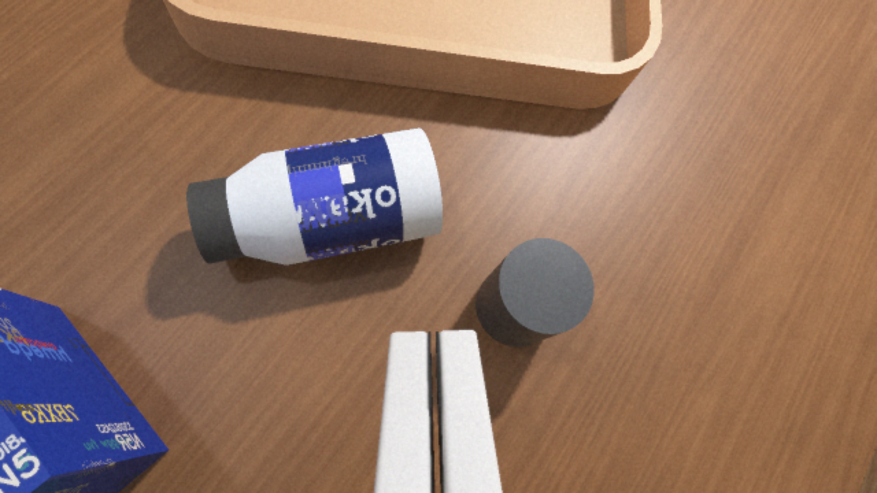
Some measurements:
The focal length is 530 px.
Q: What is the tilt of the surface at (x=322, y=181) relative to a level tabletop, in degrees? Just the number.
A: 3
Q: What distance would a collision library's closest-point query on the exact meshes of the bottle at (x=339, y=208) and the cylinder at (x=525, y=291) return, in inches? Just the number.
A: 1.0
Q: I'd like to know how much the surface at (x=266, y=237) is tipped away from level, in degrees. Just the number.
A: 53
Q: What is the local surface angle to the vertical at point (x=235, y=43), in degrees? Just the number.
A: 0
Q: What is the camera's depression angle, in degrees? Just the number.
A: 72
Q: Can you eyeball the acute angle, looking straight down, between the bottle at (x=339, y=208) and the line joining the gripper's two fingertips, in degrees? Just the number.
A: 12
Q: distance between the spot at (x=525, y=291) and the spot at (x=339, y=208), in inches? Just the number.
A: 2.8
